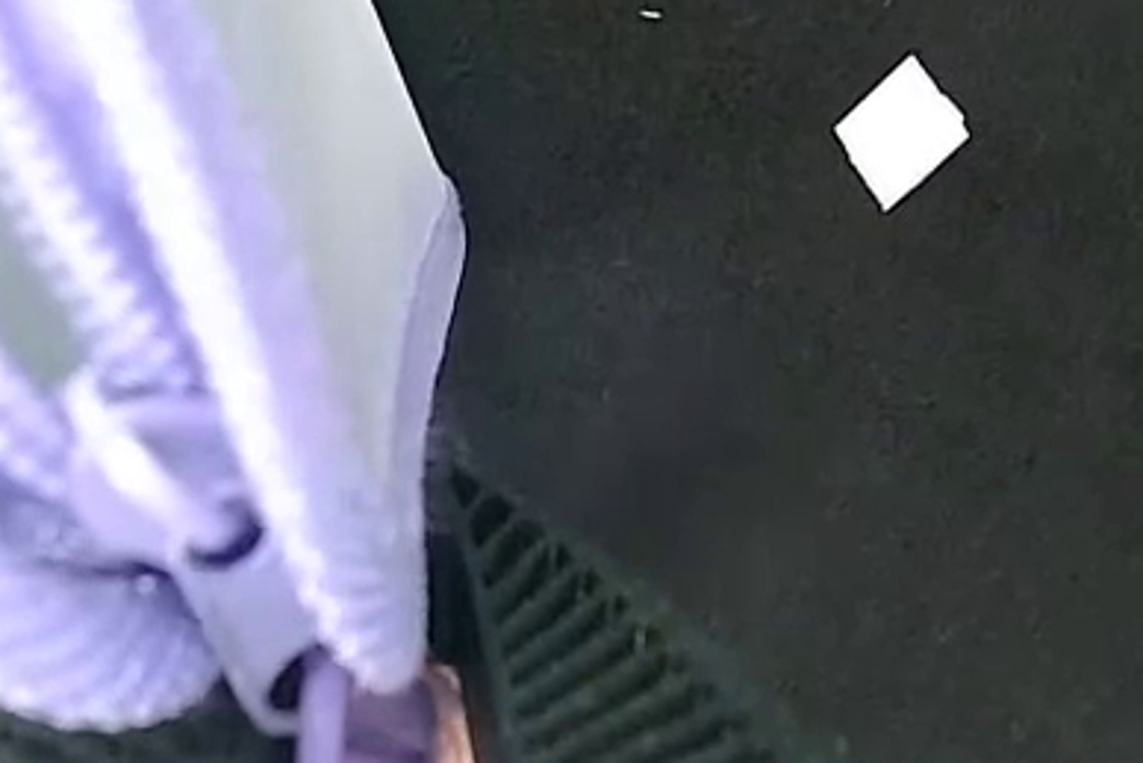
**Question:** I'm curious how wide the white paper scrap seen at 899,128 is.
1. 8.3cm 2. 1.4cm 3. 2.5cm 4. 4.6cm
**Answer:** 3. 2.5cm

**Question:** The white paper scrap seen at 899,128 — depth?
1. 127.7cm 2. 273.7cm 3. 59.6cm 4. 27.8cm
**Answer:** 4. 27.8cm

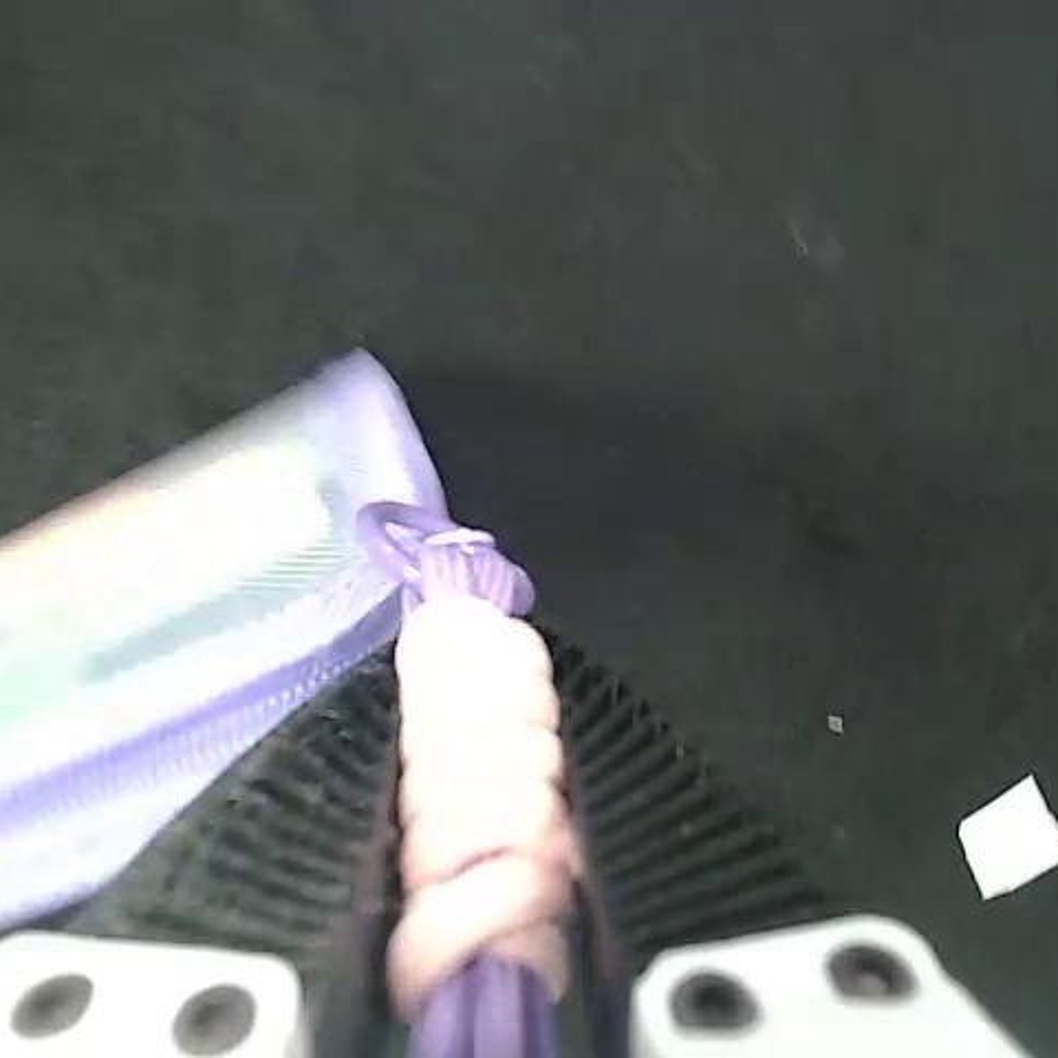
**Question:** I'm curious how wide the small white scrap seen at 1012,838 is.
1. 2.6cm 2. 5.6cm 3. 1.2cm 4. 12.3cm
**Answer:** 1. 2.6cm

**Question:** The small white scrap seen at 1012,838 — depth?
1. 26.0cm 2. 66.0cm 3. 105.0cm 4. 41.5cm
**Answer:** 1. 26.0cm

